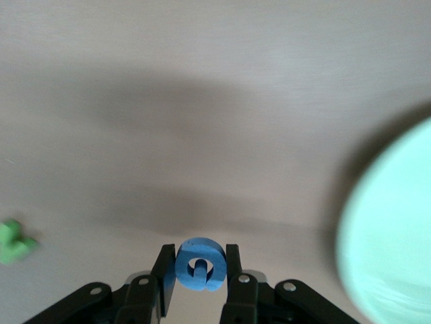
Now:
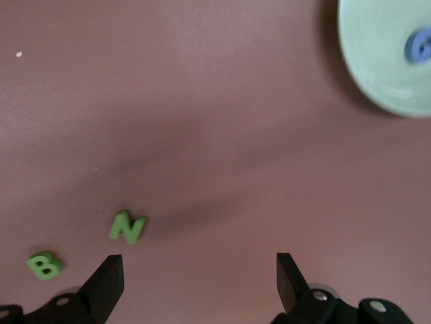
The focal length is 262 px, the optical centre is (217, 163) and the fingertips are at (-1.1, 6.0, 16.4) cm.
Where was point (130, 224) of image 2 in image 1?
[11, 241]
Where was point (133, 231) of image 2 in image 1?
[12, 249]
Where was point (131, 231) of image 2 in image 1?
[10, 249]
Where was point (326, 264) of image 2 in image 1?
out of view
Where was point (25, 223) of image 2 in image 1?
out of view
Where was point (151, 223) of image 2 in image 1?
[42, 251]
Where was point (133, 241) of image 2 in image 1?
[6, 261]
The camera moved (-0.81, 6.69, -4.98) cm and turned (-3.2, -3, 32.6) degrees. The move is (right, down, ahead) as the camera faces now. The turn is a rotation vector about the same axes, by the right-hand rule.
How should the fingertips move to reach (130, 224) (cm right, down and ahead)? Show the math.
Same point in image 1: (11, 241)
Lens distortion: small
With the camera's turn undone = (11, 241) rotated by (3.2, 3, -32.6) degrees = (102, 313)
Parallax in y = 313 - 224 = 89 px
Pixels from centre = 313 - 163 = 150 px
Depth = (focal length * move down - pixels from centre * move ahead) / parallax = (262 * 6.69 - 150 * (-4.98)) / 89 = (1752.78 - (-747)) / 89 = 2499.78 / 89 = 28.1 cm
Right of the camera = (x - centre x) * depth / focal length = (130 - 217) * 28.1 / 262 = -9.3 cm
Down from the camera = (y - centre y) * depth / focal length = (224 - 163) * 28.1 / 262 = 6.5 cm
From the fingertips = (right, down, depth) - fingertips = (-9.3, 6.5, 28.1) - (-1.1, 6.0, 16.4) = (-8.2, 0.5, 11.7) cm
Between the fingers? no
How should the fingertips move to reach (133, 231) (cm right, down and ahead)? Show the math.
Same point in image 1: (12, 249)
Lens distortion: small
With the camera's turn undone = (12, 249) rotated by (3.2, 3, -32.6) degrees = (107, 318)
Parallax in y = 318 - 231 = 87 px
Pixels from centre = 318 - 163 = 155 px
Depth = (focal length * move down - pixels from centre * move ahead) / parallax = (262 * 6.69 - 155 * (-4.98)) / 87 = (1752.78 - (-771.9)) / 87 = 2524.68 / 87 = 29.0 cm
Right of the camera = (x - centre x) * depth / focal length = (133 - 217) * 29.0 / 262 = -9.3 cm
Down from the camera = (y - centre y) * depth / focal length = (231 - 163) * 29.0 / 262 = 7.5 cm
From the fingertips = (right, down, depth) - fingertips = (-9.3, 7.5, 29.0) - (-1.1, 6.0, 16.4) = (-8.2, 1.5, 12.6) cm
Between the fingers? no
